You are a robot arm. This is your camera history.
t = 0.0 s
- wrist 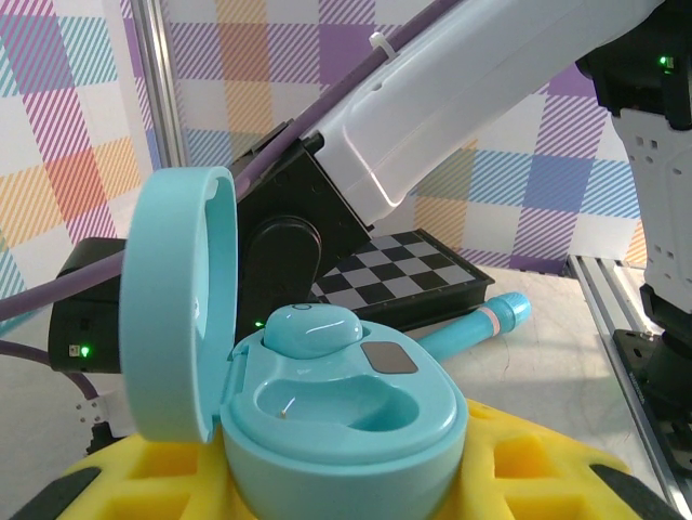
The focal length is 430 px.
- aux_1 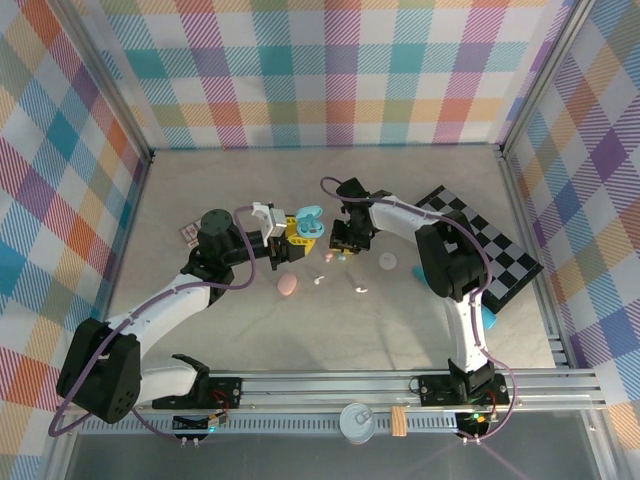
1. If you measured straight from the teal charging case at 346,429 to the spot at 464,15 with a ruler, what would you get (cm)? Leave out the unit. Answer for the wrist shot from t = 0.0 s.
19.5
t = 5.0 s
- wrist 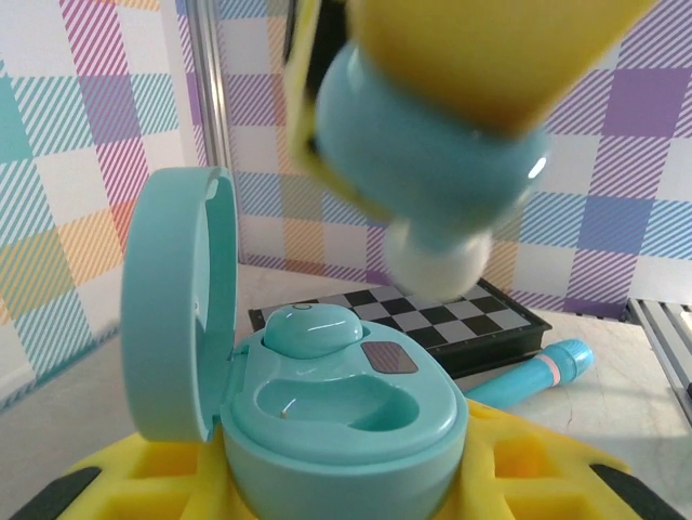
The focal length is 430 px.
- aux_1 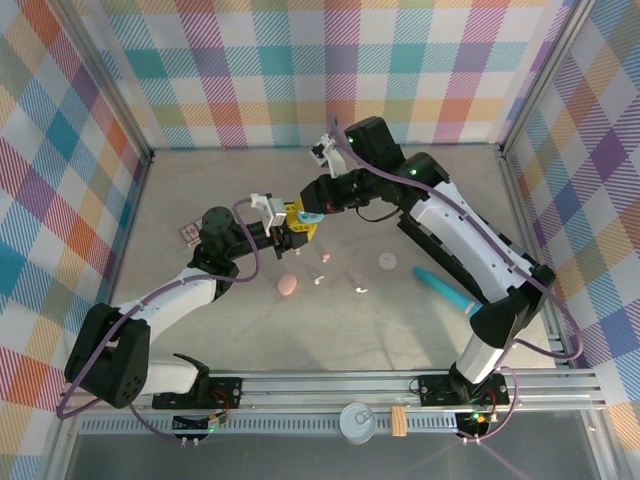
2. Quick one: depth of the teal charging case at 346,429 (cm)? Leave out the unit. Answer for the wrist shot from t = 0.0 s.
5.5
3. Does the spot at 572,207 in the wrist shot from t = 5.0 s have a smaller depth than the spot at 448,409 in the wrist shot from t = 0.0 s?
no
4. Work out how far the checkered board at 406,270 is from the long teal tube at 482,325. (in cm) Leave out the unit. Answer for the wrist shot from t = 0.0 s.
13.4
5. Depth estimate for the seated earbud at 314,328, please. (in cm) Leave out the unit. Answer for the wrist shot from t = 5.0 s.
8.3
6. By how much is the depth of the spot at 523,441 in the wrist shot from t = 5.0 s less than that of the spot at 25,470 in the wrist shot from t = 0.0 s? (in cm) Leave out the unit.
29.0
